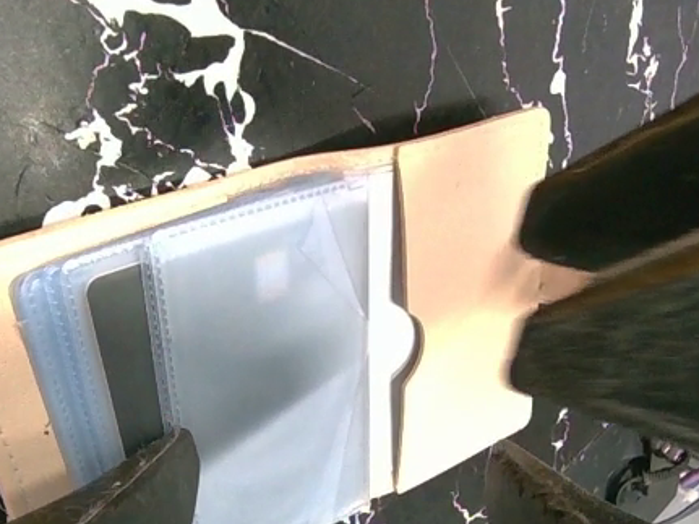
What's the forward offset of the beige cover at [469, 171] from the fingertips along the tool axis? A rough figure will do. Answer in a sentence.
The forward distance from the fingertips along the gripper's axis to the beige cover is 7 centimetres.
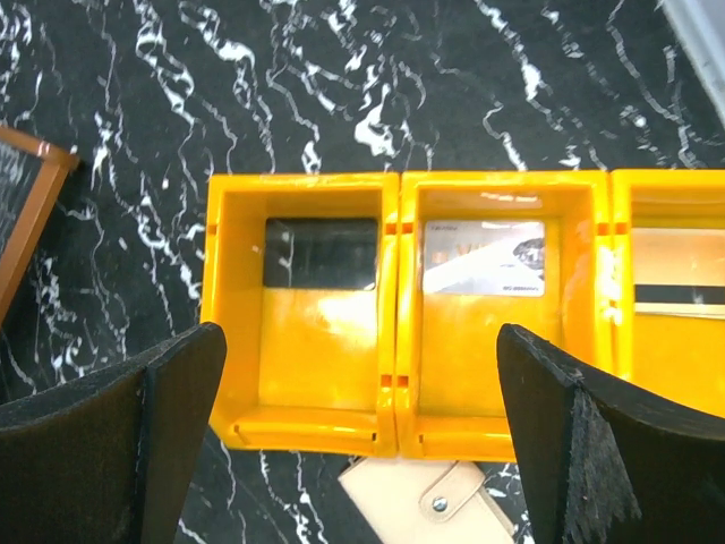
What's the forward offset of the silver VIP card at [483, 254] from the fingertips along the tool axis? A rough figure will do. Answer in a sentence.
The forward distance from the fingertips along the gripper's axis to the silver VIP card at [483, 254] is 16 centimetres.
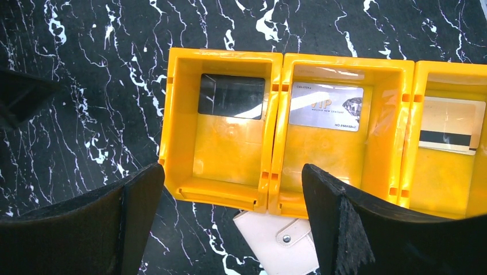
What's the forward offset of the silver VIP card at [325, 104] from the fingertips along the tool axis? A rough figure will do. Answer in a sentence.
The forward distance from the fingertips along the gripper's axis to the silver VIP card at [325, 104] is 15 centimetres.
